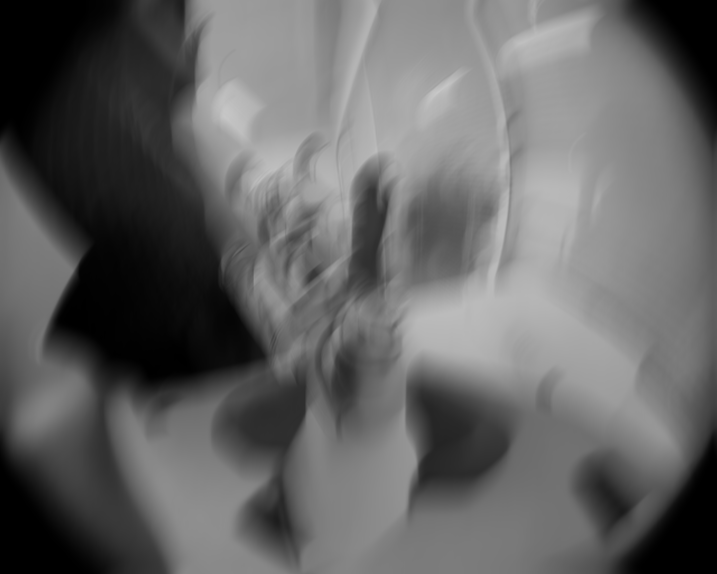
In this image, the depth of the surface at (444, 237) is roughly 28.7 inches.
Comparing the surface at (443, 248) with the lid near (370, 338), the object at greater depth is the surface at (443, 248).
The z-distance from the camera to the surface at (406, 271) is 50.3 inches.
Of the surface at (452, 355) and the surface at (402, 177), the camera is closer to the surface at (452, 355).
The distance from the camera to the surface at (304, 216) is 73.1 inches.
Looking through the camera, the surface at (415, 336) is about 11.3 inches away.
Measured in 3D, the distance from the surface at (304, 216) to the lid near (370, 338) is 80.3 inches.
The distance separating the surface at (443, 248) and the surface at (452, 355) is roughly 25.6 inches.
